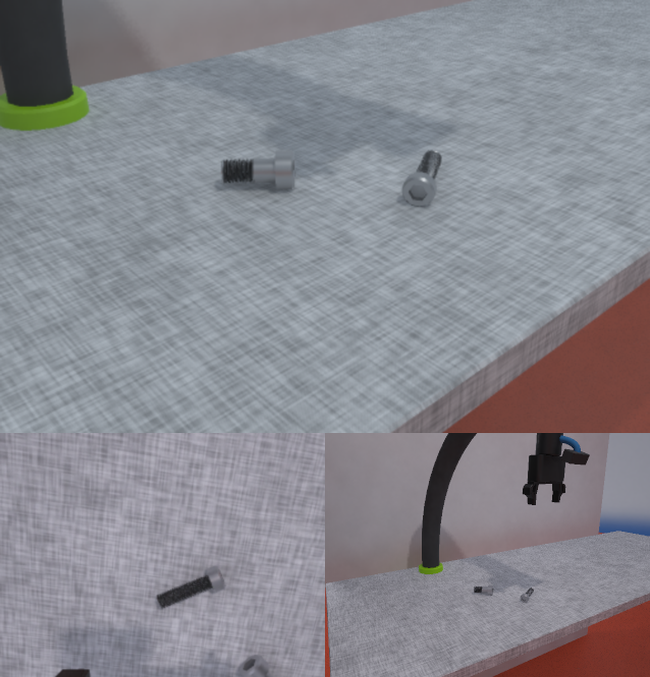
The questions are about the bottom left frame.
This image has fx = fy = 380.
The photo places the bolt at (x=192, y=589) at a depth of 36.3 cm.
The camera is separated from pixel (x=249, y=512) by 35.9 cm.
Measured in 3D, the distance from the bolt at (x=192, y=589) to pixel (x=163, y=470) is 11.2 cm.
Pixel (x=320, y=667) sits 39.0 cm from the camera.
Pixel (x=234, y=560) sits 37.1 cm from the camera.
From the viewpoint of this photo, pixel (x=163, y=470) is 35.8 cm away.
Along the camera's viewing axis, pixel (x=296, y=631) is 38.3 cm out.
